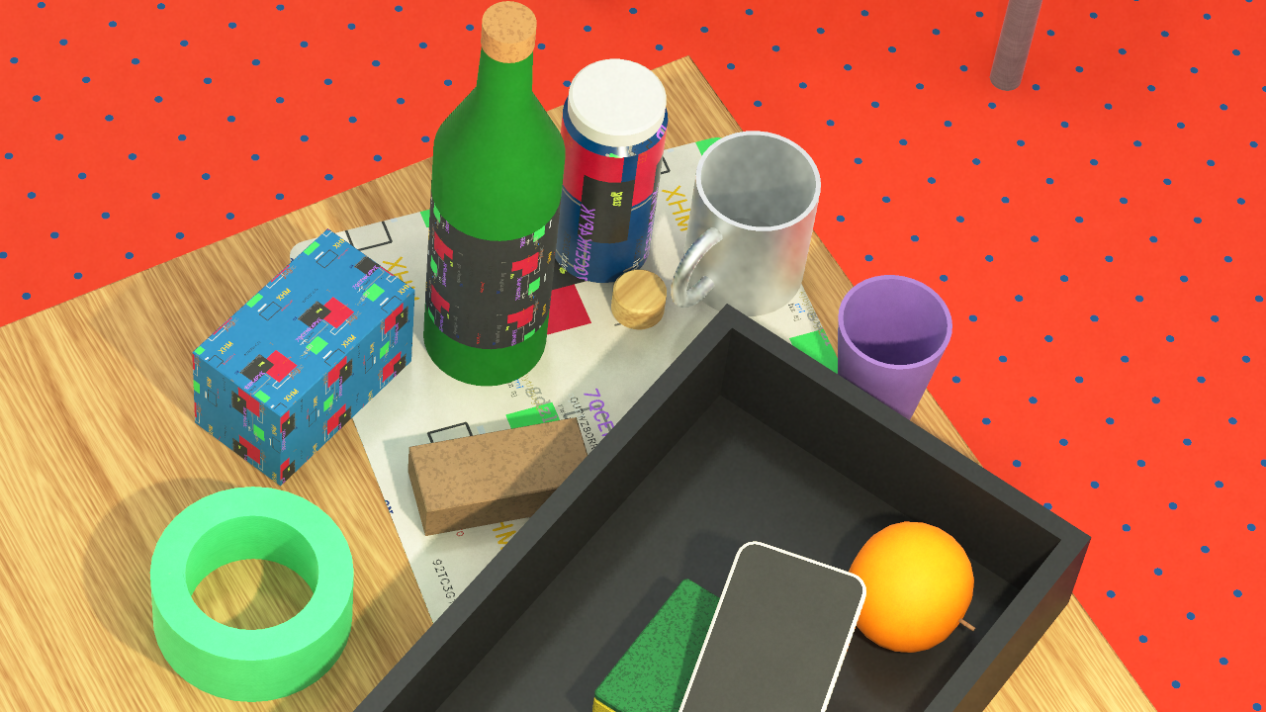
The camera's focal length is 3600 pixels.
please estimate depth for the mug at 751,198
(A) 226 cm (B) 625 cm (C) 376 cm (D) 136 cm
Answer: A
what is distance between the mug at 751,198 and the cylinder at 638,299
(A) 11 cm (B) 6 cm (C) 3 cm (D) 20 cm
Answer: A
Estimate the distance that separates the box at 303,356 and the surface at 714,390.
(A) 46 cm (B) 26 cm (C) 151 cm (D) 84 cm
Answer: B
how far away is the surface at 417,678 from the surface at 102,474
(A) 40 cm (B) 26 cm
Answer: B
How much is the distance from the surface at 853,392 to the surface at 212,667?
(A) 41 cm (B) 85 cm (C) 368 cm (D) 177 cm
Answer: A
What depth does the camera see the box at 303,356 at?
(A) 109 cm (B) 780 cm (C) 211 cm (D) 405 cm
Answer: C
